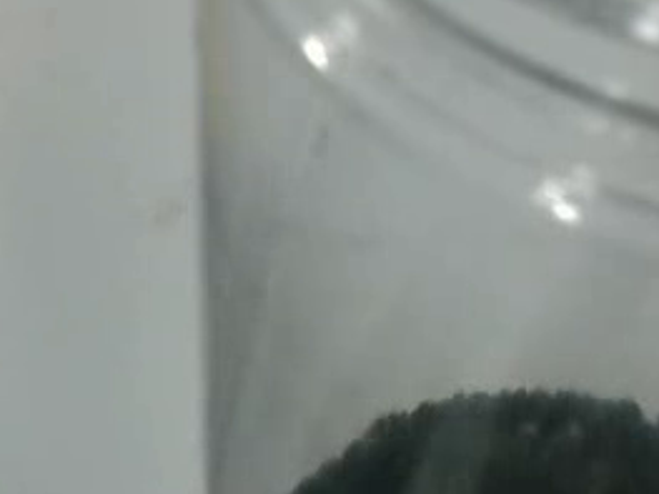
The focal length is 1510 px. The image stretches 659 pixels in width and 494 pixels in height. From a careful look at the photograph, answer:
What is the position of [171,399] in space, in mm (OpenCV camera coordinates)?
(-56, 55, 536)

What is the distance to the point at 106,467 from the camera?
580 millimetres

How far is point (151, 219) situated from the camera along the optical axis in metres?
0.531

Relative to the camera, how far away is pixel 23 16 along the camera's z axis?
58.2cm

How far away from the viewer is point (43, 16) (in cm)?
57.1

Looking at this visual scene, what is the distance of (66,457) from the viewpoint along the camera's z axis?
0.606m

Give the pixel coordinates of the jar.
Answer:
[590,259]

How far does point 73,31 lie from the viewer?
21.90 inches

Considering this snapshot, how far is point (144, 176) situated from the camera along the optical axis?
53.2cm

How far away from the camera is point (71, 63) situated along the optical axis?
0.561m
